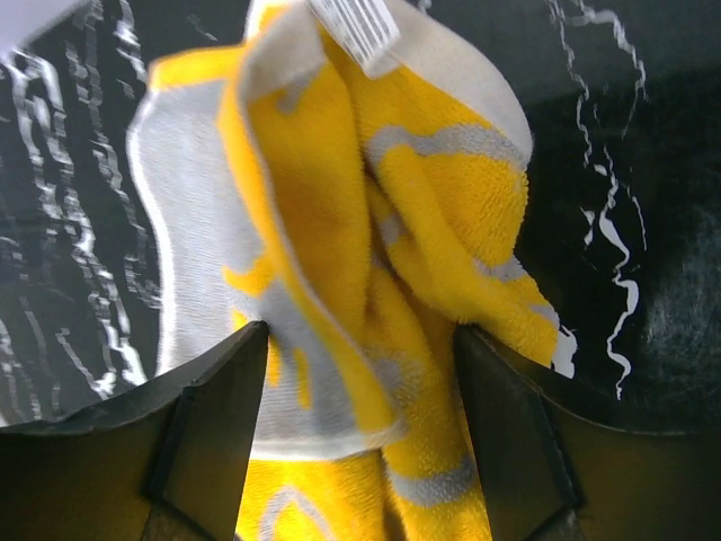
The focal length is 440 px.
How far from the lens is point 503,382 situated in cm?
9.9

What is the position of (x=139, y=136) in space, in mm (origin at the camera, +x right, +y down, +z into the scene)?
(-91, -56, 177)

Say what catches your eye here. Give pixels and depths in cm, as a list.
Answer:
- white label tag (355,28): 12.5 cm
- orange towel (372,225): 13.8 cm

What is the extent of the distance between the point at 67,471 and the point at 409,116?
11.4cm

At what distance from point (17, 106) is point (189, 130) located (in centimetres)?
15.6

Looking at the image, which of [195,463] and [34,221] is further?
[34,221]

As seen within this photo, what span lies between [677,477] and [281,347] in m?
0.109

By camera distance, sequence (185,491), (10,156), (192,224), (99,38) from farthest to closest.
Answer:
(10,156) > (99,38) > (192,224) > (185,491)

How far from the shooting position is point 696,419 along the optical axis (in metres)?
0.131

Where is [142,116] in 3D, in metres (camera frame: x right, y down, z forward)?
(-0.090, -0.064, 0.177)

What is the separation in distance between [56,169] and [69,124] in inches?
1.10

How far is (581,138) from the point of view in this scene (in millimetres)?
130

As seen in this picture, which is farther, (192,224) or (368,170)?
(192,224)

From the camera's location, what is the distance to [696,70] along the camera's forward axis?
0.115 metres

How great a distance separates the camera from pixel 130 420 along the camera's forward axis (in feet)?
0.224

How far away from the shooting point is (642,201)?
12.7 cm

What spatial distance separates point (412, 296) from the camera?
0.453 feet

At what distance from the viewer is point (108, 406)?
0.080 m
